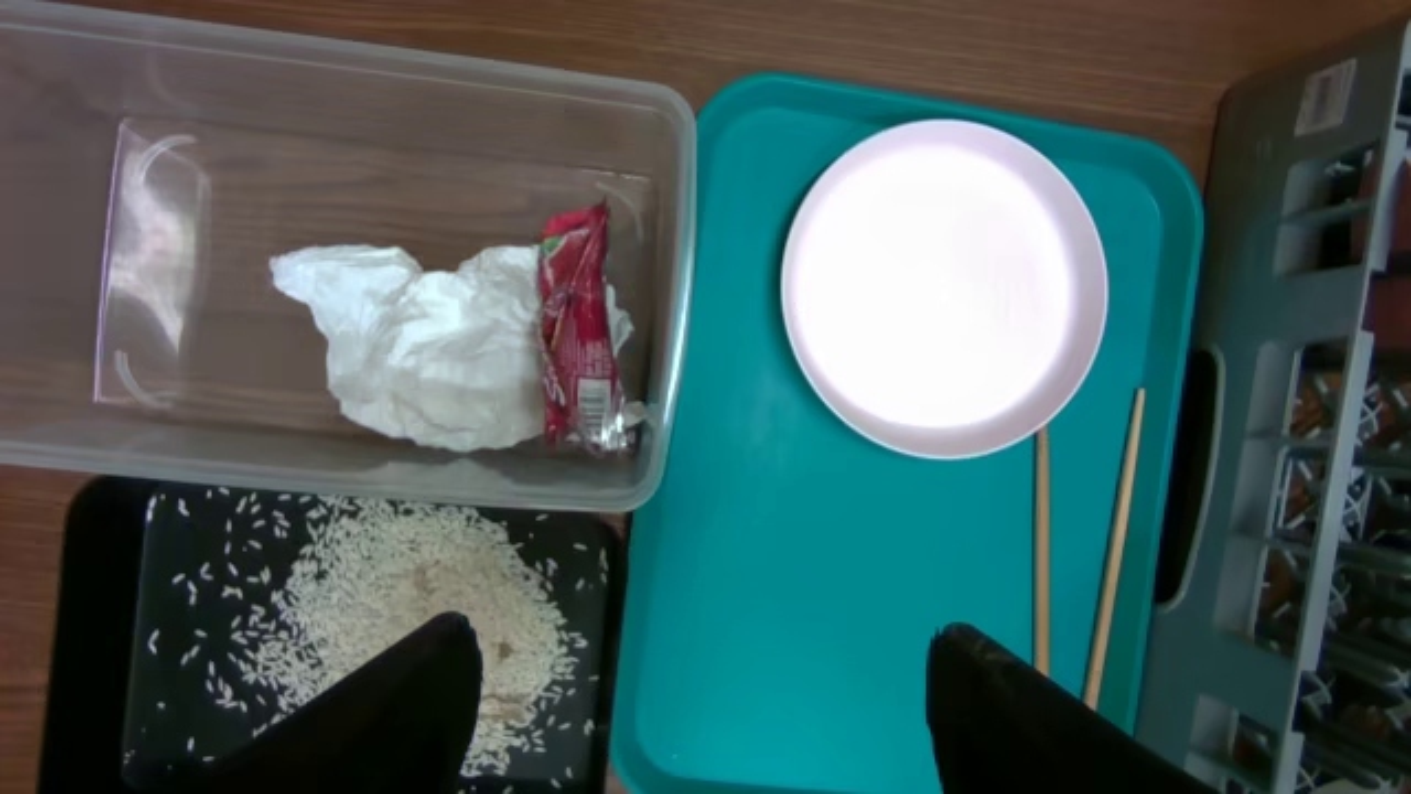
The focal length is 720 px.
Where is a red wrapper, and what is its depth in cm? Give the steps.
Pixel: (585, 420)
Edge pixels: (566, 213), (587, 448)
Apparent size = sqrt((587 - 566)^2 + (448 - 213)^2) = 236 px
Real size ≈ 12.7 cm
Distance from the camera = focal length * real size / apparent size = 720 * 12.7 / 236 = 38.7 cm
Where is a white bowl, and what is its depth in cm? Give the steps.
Pixel: (942, 252)
Edge pixels: (944, 122), (944, 457)
Apparent size = 457 - 122 = 335 px
Real size ≈ 18.6 cm
Distance from the camera = focal length * real size / apparent size = 720 * 18.6 / 335 = 40.0 cm
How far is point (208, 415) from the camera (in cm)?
38.5
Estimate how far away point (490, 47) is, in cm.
39.7
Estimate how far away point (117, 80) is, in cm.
33.3
